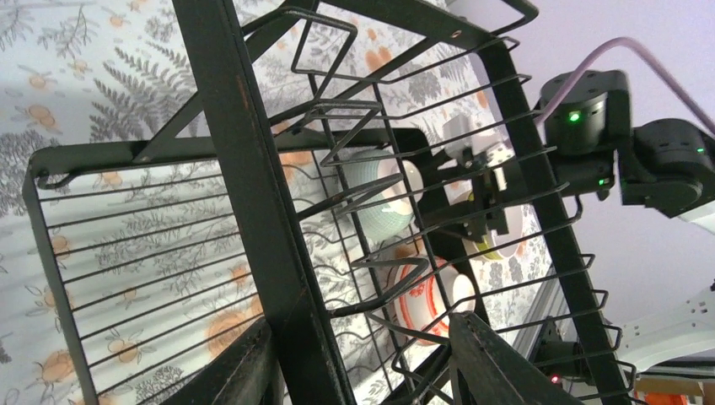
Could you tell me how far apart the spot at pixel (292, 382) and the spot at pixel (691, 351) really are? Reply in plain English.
They're about 0.643 m apart.
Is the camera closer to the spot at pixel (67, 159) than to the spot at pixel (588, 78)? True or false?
true
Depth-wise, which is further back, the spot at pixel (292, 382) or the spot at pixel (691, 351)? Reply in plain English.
the spot at pixel (691, 351)
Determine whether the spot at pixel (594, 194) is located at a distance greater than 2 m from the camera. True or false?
false
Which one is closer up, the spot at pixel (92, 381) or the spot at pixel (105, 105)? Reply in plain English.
Going with the spot at pixel (92, 381).
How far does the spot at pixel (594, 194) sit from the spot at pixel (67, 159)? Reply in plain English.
roughly 0.954 m
